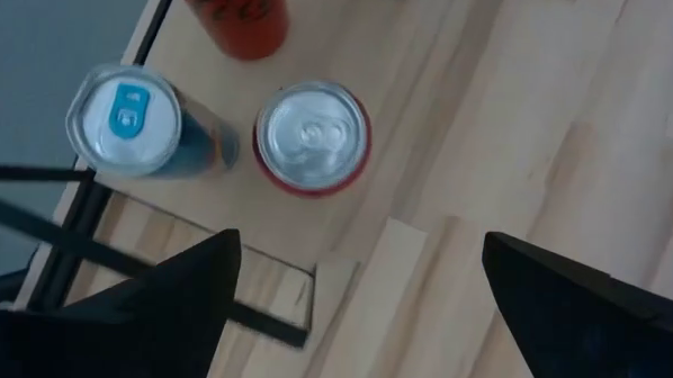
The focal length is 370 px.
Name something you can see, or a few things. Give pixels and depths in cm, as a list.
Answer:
- red can (312,136): 18.3 cm
- blue-tabbed slim can (128,120): 16.8 cm

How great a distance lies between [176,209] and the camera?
0.986ft

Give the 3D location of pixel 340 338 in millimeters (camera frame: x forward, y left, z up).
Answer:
(352, -4, -144)

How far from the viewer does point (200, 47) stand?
0.30m

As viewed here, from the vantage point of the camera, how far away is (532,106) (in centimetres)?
35.6

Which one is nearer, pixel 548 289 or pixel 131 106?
pixel 548 289

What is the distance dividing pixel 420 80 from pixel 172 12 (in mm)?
226

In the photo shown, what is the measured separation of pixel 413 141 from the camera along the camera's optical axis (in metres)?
0.35

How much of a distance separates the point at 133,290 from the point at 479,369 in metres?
0.38

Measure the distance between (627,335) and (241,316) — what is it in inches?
5.76

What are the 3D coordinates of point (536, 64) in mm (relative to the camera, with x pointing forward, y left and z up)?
(356, -198, 123)

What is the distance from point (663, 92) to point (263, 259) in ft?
1.42

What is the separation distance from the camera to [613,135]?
14.16 inches

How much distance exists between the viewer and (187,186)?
301 mm

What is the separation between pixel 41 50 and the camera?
115.5 cm

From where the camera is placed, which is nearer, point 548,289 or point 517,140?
point 548,289

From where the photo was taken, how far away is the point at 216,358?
348 mm
